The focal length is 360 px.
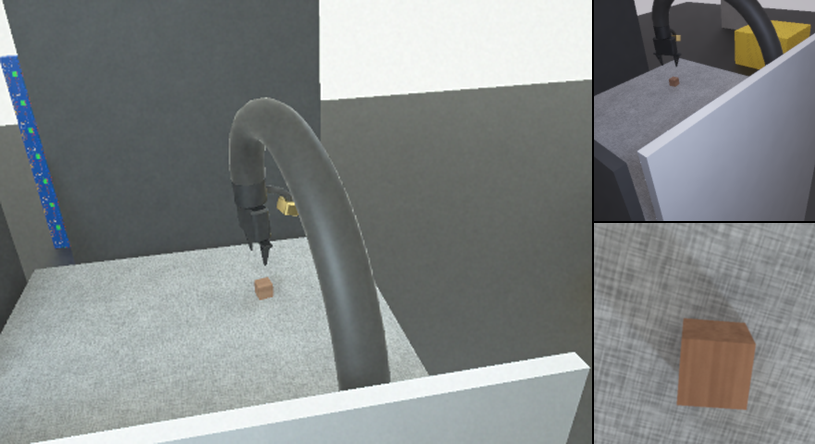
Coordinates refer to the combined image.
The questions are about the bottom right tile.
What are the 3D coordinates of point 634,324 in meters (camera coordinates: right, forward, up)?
(-0.033, 0.166, 0.004)

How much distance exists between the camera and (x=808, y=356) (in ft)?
0.571

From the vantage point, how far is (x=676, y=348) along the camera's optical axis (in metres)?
0.170

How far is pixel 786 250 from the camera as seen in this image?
157mm

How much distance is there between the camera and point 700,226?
0.153 meters

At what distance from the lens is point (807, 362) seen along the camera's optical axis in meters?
0.175

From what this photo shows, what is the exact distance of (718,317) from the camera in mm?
166

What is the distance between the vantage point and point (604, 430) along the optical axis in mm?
183

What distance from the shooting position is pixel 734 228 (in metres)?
0.154

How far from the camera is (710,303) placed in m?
0.164

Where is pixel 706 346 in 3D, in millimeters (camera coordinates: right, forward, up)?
(1, 139, -5)

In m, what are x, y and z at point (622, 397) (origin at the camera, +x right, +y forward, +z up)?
(-0.041, 0.178, -0.032)
